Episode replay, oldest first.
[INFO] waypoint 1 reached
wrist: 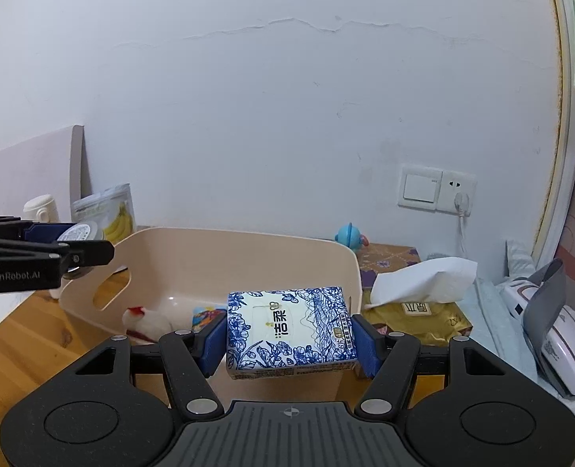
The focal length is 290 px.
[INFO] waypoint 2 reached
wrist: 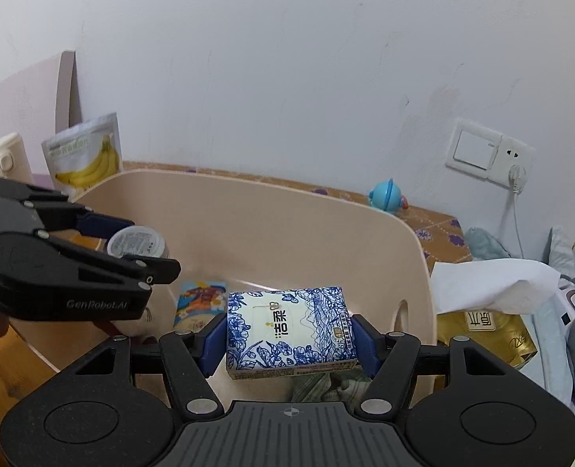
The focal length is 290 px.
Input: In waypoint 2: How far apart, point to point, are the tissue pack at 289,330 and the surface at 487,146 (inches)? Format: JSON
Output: {"answer_in": 18.3}
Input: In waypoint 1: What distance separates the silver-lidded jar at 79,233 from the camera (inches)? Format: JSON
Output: {"answer_in": 7.5}
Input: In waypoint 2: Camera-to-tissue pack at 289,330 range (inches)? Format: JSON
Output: {"answer_in": 4.8}
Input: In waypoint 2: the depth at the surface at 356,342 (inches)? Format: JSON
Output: {"answer_in": 4.6}
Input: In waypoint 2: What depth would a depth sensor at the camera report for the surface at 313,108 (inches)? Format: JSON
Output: {"answer_in": 17.5}
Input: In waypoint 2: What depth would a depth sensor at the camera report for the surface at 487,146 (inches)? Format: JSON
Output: {"answer_in": 15.5}
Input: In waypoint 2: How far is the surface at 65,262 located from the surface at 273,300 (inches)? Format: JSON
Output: {"answer_in": 4.0}
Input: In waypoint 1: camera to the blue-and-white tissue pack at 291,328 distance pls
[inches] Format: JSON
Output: {"answer_in": 4.9}
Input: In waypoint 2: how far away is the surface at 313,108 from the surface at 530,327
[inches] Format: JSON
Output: {"answer_in": 17.5}
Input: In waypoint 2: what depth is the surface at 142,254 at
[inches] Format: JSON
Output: {"answer_in": 7.3}
